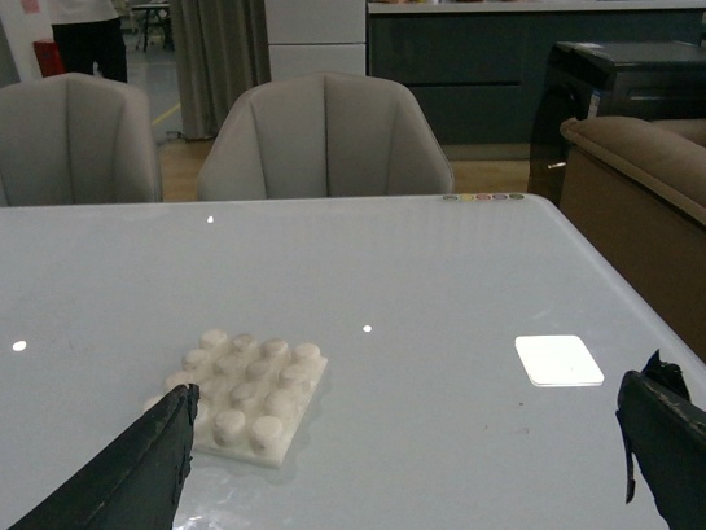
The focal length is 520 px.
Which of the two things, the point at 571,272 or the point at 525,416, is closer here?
the point at 525,416

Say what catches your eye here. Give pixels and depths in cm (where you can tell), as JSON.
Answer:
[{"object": "dark counter", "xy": [499, 52]}, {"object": "brown sofa", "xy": [674, 182], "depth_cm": 113.8}]

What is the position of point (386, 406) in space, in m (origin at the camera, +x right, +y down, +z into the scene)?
(0.030, 0.126, 0.460)

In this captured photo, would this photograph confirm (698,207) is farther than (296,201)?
Yes

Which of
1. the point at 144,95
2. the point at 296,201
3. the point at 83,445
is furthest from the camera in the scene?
the point at 144,95

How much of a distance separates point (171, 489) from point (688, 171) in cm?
130.0

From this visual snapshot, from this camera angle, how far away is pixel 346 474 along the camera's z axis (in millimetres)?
397

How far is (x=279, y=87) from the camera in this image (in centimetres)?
98.4

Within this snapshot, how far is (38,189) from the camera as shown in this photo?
1053mm

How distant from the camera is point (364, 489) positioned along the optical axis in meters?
0.39

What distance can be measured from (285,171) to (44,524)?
93.8 cm

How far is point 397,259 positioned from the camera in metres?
0.70

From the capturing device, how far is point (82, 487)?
0.07 meters

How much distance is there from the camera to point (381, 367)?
19.97 inches

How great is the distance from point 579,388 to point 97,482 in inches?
19.05

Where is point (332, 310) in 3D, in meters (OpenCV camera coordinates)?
(-0.024, 0.052, 0.595)

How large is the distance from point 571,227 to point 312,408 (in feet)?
1.71

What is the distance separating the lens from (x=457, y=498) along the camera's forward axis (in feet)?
1.25
